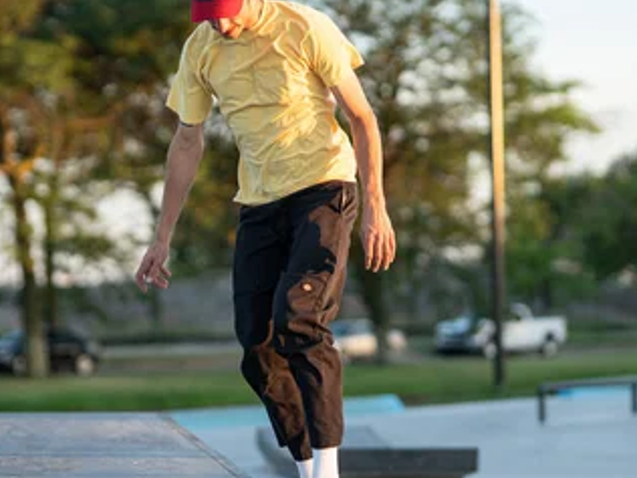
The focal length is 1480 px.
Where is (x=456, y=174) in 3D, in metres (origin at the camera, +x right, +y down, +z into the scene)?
(3.74, -1.75, 40.30)

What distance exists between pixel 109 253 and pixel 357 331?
16.6 metres

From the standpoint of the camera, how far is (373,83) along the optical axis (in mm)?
40126

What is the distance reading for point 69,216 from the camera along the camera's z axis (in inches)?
1484

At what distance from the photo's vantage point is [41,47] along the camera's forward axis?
3601 cm

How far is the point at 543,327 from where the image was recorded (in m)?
55.0

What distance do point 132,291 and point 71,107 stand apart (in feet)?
22.8

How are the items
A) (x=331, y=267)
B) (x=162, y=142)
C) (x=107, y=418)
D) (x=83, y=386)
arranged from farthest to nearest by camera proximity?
(x=162, y=142), (x=83, y=386), (x=107, y=418), (x=331, y=267)

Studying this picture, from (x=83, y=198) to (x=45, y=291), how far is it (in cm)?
491

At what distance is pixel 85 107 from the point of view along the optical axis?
3844 centimetres

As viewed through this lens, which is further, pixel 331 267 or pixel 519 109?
pixel 519 109

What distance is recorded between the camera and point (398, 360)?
167ft

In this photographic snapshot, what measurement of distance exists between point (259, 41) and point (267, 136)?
318 millimetres

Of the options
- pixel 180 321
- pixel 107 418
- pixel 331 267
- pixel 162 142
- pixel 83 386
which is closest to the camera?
pixel 331 267

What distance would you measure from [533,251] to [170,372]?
20830mm

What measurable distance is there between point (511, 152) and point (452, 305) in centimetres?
594

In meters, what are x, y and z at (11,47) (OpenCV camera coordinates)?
(-7.55, -4.71, 35.85)

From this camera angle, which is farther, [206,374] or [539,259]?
[539,259]

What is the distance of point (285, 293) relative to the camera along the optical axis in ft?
15.5

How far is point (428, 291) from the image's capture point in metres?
43.9

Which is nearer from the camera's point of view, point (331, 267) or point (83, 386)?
point (331, 267)

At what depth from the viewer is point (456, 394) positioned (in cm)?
2415

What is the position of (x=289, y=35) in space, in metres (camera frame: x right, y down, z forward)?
(-0.10, -0.68, 4.89)
